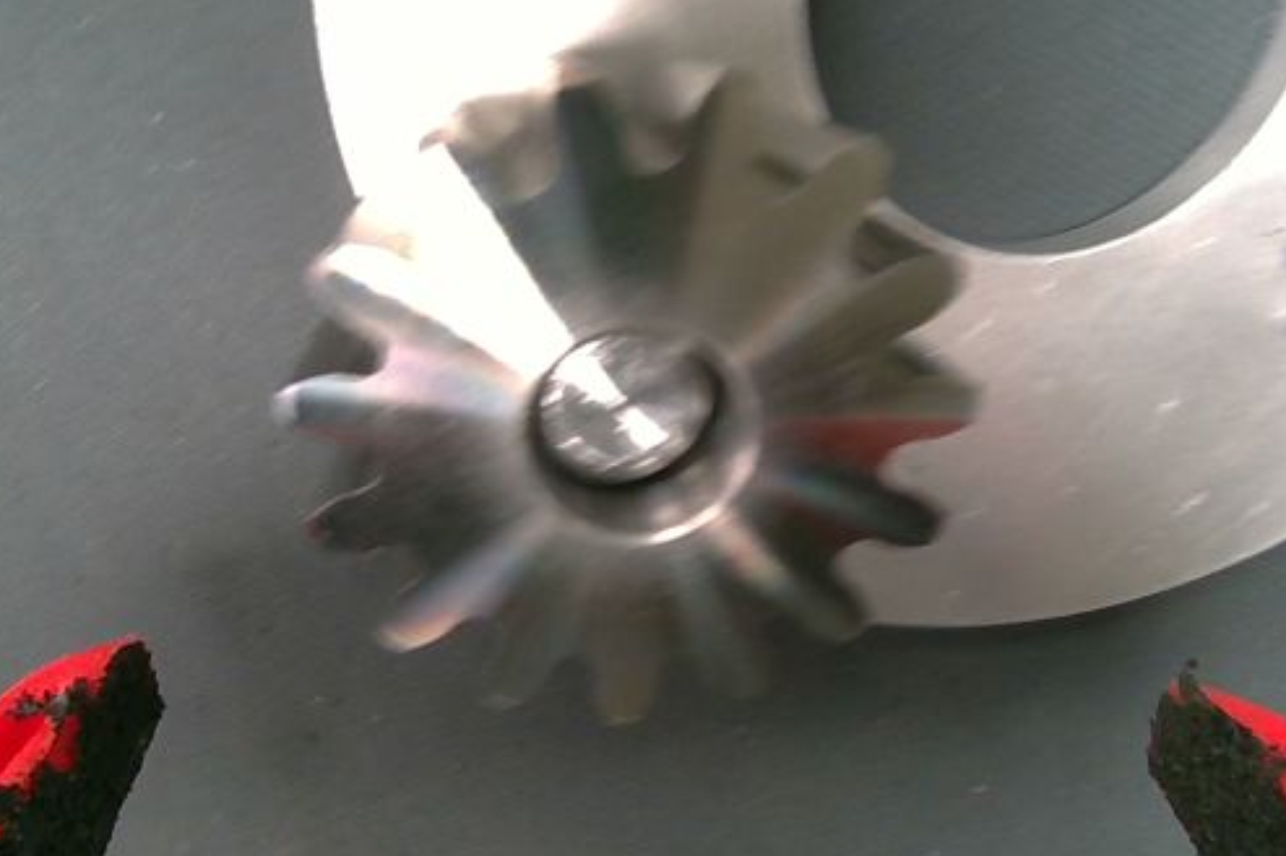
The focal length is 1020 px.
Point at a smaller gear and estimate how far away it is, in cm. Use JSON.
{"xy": [628, 417], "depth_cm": 8.0}
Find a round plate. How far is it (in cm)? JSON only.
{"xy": [1164, 430], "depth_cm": 11.6}
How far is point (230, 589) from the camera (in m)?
0.125
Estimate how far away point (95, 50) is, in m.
0.102
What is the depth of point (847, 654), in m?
0.133
